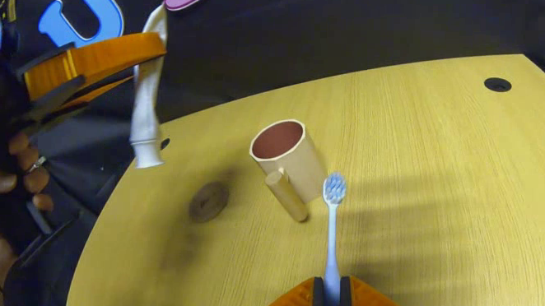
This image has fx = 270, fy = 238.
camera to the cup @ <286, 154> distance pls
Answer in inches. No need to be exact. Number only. 12
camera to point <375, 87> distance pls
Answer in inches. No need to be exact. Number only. 20
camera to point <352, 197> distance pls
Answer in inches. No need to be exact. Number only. 13
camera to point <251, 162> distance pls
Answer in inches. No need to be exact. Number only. 20
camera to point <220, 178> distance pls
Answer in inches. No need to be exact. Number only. 20
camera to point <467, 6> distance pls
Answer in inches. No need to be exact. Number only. 13
